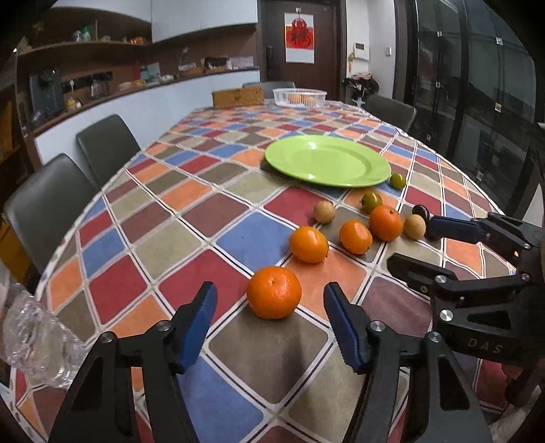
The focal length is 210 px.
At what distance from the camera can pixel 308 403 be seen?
4.00 inches

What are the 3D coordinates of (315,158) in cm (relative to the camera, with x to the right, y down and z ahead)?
(8.2, -13.1, 35.5)

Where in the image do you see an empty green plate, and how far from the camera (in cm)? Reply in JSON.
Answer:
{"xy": [327, 160], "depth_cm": 34.9}

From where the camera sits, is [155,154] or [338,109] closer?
[155,154]

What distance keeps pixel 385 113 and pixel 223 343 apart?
3.211ft

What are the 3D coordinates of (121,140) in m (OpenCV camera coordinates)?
(-0.785, -0.478, 0.820)

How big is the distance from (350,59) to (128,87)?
2.25m

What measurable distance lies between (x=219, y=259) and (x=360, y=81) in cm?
234.3

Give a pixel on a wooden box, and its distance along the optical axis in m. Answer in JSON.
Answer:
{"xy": [237, 97], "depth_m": 0.855}

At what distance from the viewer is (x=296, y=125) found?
22.01 inches

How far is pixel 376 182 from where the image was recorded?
264 millimetres

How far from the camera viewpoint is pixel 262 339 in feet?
0.46

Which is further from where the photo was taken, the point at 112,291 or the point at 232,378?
the point at 112,291

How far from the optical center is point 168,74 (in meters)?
1.57

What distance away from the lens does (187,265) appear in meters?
0.19

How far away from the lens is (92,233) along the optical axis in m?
0.24

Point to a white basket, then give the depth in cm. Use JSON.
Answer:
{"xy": [299, 97], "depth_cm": 78.4}

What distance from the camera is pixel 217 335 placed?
14.2 cm

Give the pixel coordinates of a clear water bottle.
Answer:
[34,337]

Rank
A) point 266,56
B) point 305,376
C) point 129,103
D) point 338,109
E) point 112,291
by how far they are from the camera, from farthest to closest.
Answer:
1. point 266,56
2. point 129,103
3. point 338,109
4. point 112,291
5. point 305,376

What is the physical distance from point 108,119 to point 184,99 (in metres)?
1.12

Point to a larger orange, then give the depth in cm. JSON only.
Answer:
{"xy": [386, 222], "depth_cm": 19.4}
